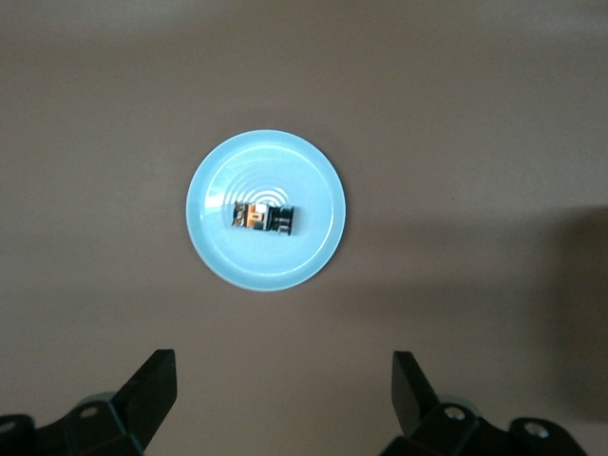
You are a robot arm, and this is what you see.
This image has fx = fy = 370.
For the light blue plate, the width is 0.188 m.
In this image, the depth of the light blue plate is roughly 0.442 m.
The camera's distance to the orange switch comes out to 0.407 m.
